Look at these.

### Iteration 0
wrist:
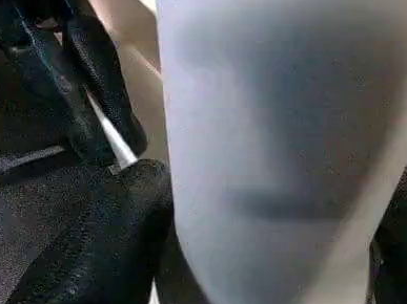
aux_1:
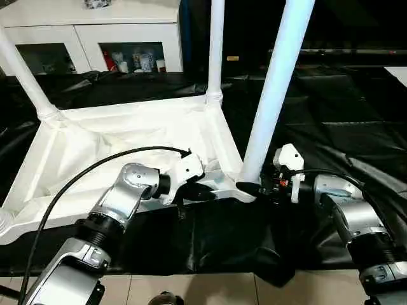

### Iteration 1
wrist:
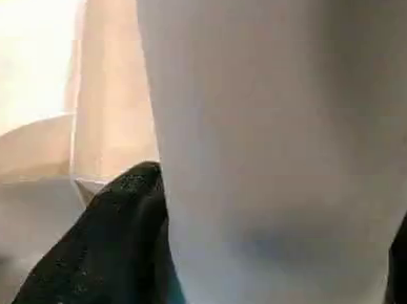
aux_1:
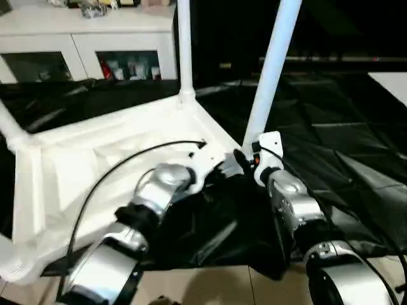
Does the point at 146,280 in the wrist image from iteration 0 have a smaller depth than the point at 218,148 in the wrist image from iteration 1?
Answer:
no
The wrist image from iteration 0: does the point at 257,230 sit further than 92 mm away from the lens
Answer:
no
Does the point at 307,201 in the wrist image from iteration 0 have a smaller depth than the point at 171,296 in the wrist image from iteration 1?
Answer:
yes
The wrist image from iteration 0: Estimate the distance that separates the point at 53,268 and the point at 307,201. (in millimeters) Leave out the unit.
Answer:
41
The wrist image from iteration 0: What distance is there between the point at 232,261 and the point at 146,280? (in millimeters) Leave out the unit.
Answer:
21
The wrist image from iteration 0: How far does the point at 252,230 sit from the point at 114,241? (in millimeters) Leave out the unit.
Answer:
25
